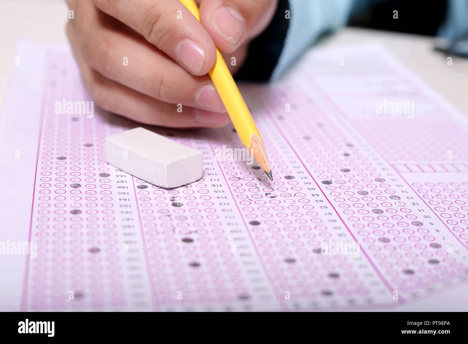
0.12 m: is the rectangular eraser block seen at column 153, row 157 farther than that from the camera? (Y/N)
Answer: Y.
